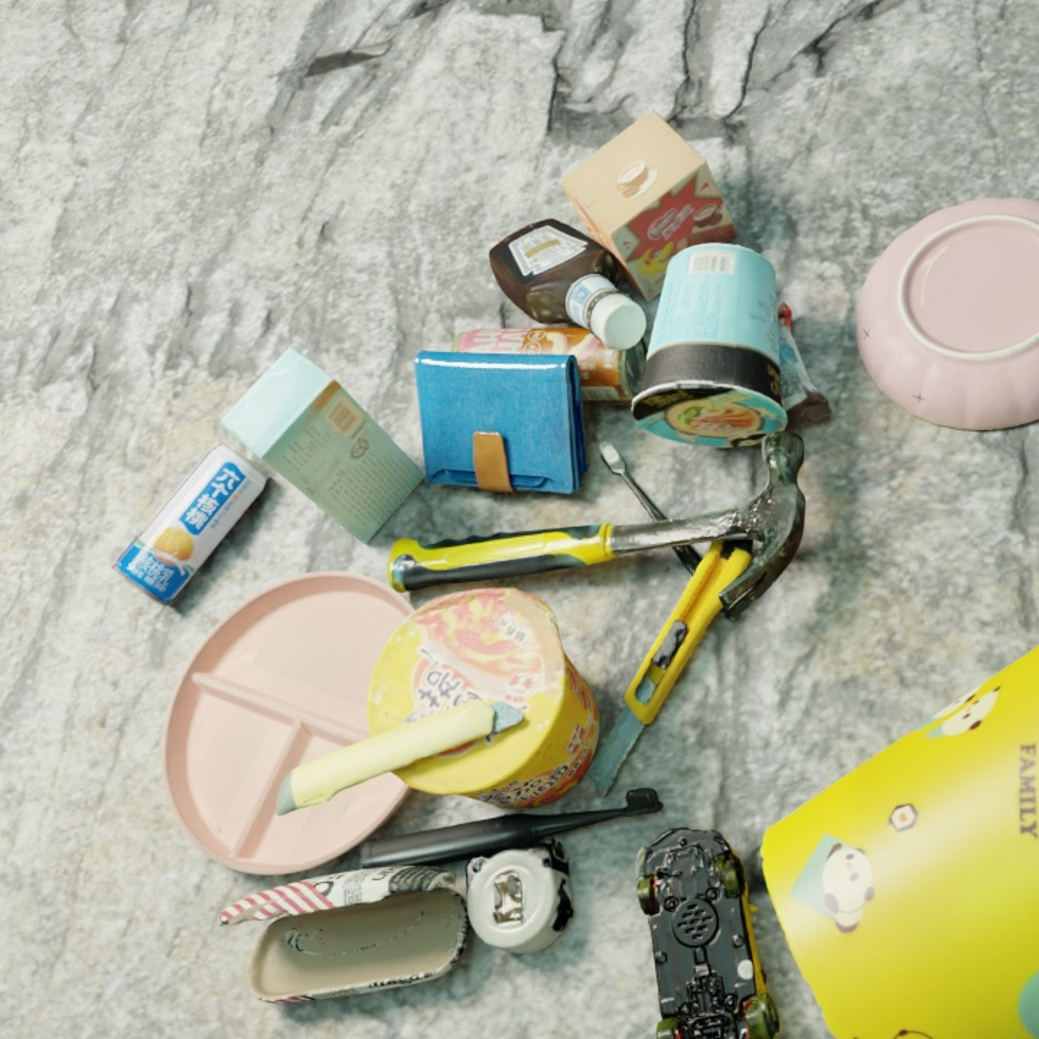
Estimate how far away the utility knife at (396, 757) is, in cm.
82.0
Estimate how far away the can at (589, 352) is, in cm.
102.3
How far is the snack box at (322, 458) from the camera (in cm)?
97.8
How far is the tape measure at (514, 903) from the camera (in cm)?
86.4
